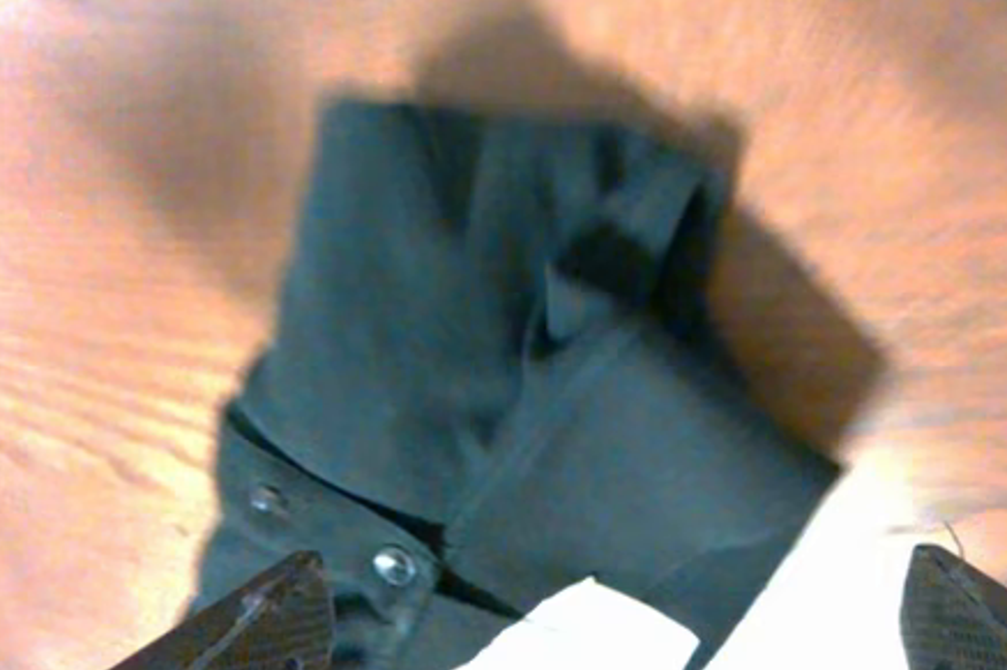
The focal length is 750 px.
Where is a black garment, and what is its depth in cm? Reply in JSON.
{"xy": [496, 438], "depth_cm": 20.6}
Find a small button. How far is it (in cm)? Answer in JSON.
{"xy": [395, 567], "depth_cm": 21.5}
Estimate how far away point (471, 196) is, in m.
0.215
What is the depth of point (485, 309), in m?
0.209
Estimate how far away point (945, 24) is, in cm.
20.5
